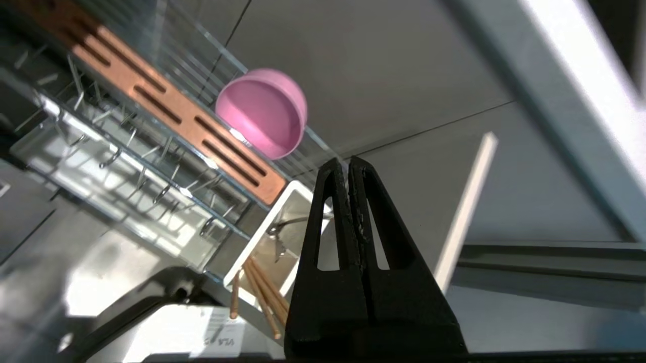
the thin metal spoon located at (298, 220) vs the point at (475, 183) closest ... The point at (475, 183)
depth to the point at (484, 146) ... 30.1 cm
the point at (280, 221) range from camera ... 43.3 cm
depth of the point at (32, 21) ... 36.6 cm
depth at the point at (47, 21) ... 37.4 cm
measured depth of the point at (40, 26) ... 36.9 cm
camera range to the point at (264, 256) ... 42.9 cm
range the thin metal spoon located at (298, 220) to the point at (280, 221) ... 2.4 cm
